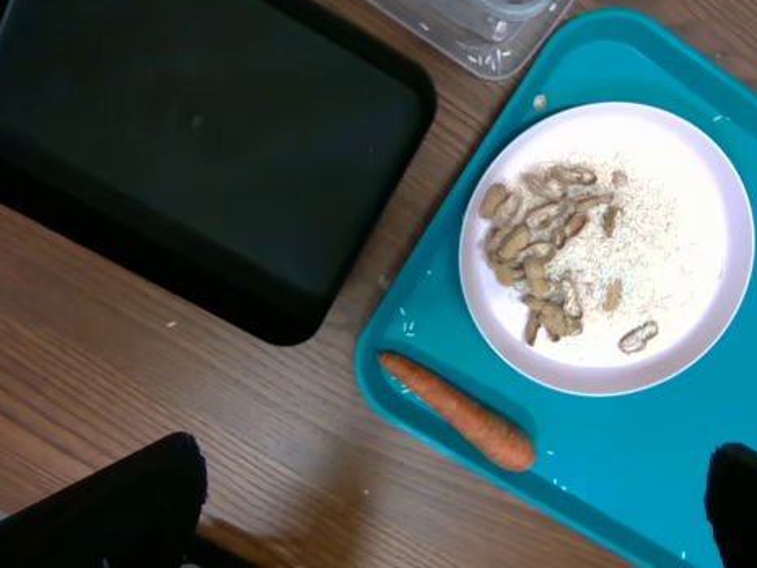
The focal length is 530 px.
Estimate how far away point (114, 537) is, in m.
0.072
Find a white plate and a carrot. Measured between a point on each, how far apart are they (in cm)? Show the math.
White plate: pixel (653, 137), depth ≈ 33.2 cm
Carrot: pixel (490, 432), depth ≈ 35.0 cm
Gap across the image ≈ 21.6 cm
Depth gap = 35.0 - 33.2 = 1.8 cm
Total distance = √(gap across the image² + depth gap²) = √(21.6² + 1.8²) = 21.7 cm
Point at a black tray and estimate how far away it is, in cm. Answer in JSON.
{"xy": [201, 121], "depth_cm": 33.0}
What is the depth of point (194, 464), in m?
0.094
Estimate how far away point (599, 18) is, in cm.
31.2
